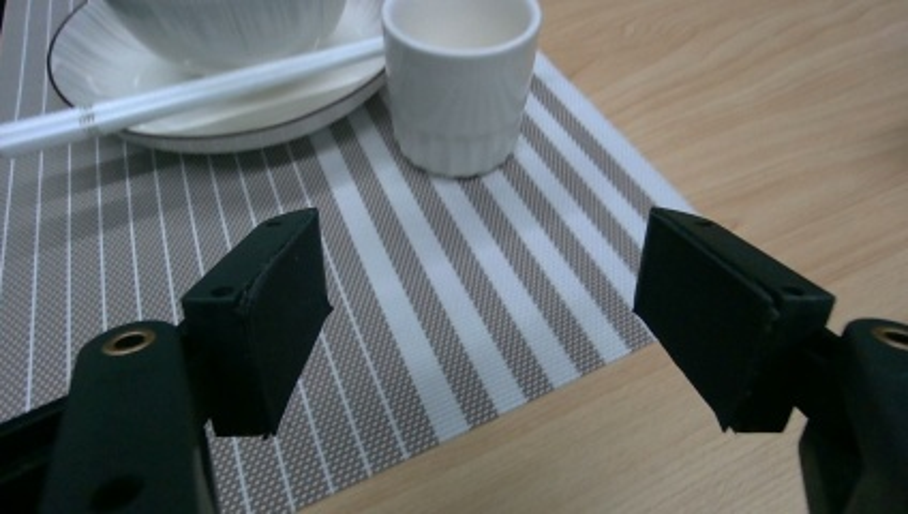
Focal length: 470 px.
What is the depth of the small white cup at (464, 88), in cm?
19.6
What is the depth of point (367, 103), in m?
0.26
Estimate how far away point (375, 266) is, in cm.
19.7
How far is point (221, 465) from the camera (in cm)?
15.1
